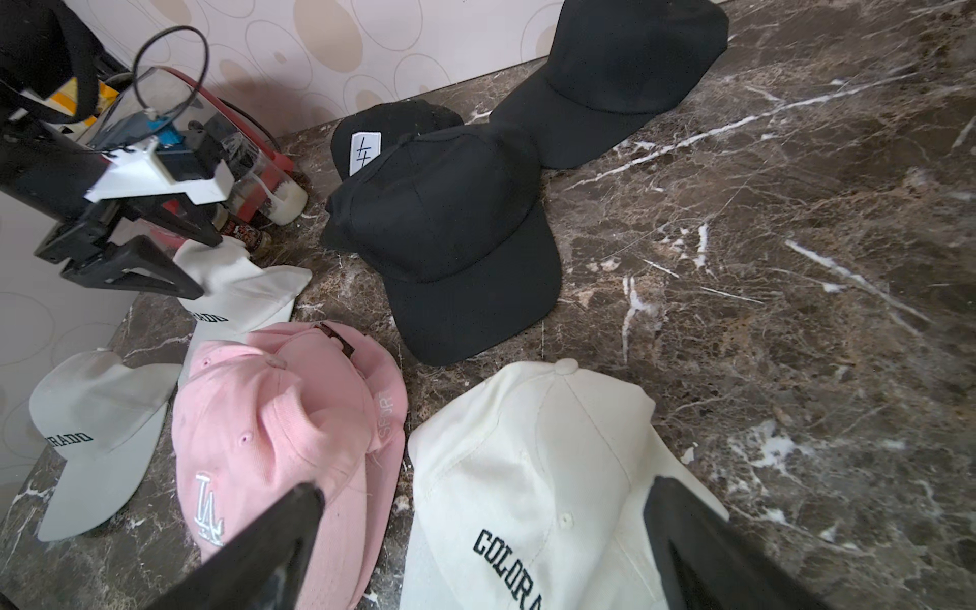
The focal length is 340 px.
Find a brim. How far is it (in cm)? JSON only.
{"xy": [459, 314], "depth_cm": 30.8}
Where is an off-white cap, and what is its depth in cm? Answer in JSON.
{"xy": [96, 401], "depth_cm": 38.4}
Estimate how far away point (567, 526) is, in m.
0.170
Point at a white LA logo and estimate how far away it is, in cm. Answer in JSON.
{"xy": [211, 530], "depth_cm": 20.9}
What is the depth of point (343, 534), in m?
0.239
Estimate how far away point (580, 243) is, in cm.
32.0
